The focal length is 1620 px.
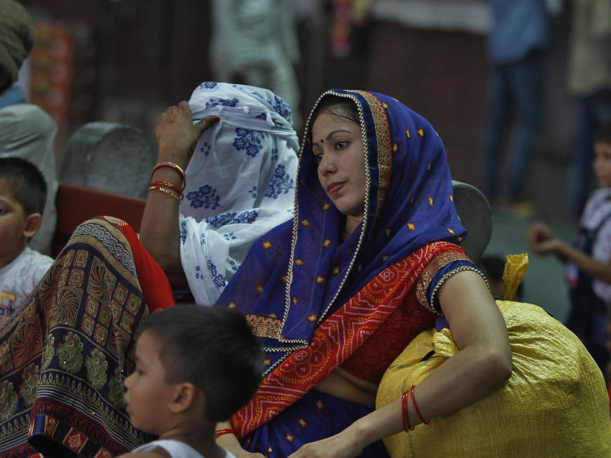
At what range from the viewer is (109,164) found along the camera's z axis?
701cm

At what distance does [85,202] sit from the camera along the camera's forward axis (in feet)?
21.2

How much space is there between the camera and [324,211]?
486cm

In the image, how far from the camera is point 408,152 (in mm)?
4558

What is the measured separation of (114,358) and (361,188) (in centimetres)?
84

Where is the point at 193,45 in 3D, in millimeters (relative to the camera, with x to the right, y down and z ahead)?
(-1505, -2476, 21895)

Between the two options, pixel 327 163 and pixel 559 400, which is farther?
pixel 327 163

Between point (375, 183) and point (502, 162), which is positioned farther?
point (502, 162)

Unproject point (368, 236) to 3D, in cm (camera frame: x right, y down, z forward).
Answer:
(18, 2, 449)

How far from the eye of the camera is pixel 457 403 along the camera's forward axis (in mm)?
3772

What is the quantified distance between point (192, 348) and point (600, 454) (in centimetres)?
114

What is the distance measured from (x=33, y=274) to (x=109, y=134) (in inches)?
51.3

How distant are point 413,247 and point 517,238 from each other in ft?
26.0

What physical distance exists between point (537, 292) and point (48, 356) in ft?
22.0

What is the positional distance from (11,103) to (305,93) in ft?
45.2

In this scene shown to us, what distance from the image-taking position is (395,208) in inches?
179

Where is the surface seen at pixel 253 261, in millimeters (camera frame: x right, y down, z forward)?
(-159, 99, 4969)

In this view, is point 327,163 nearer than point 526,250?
Yes

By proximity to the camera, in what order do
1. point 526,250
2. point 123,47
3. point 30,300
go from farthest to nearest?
point 123,47 → point 526,250 → point 30,300

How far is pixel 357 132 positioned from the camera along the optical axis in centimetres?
457

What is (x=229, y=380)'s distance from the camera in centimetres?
346

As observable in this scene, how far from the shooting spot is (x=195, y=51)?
21926mm

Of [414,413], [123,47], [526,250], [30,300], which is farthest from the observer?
[123,47]
